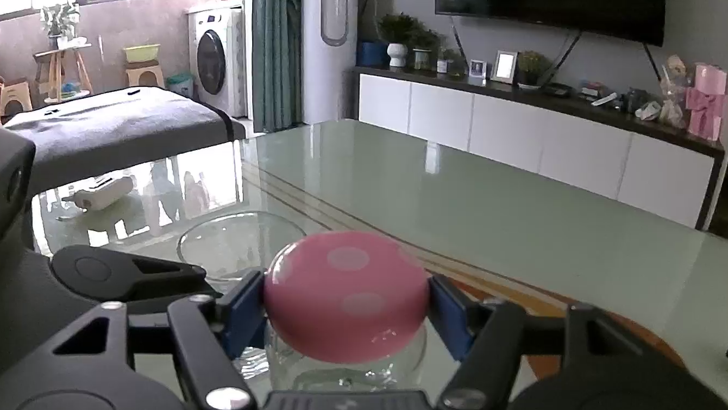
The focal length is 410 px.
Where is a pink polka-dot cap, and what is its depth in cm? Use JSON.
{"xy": [345, 296], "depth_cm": 11.3}
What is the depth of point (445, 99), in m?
1.909
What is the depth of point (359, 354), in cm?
11.1
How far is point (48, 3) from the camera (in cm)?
219.5
